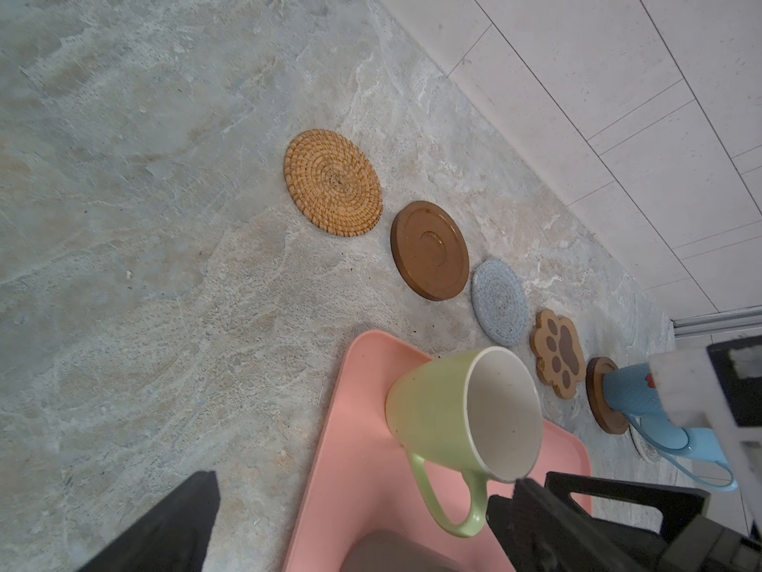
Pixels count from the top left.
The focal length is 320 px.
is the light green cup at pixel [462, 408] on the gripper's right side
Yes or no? Yes
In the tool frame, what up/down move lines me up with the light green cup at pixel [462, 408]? The up/down move of the end effector in its own frame that lines it up with the light green cup at pixel [462, 408] is 56 mm down.
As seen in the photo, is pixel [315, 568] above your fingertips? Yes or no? No.
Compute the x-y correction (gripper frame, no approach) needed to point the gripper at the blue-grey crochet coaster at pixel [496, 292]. Aligning the claw with the blue-grey crochet coaster at pixel [496, 292] in gripper coordinates takes 174 mm to the right and 86 mm down.
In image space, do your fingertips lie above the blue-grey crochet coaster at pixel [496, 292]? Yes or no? No.
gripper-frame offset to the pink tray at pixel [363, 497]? To get to the pink tray at pixel [363, 497]: 0 mm to the right, 159 mm down and 105 mm forward.
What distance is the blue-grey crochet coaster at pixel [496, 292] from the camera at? I'd say 413 mm.
